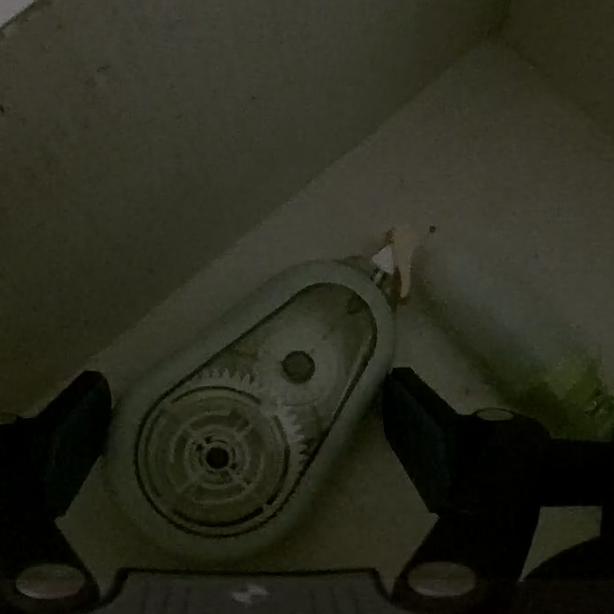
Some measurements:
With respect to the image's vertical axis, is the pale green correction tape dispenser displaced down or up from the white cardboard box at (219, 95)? Down.
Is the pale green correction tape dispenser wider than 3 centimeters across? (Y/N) Y.
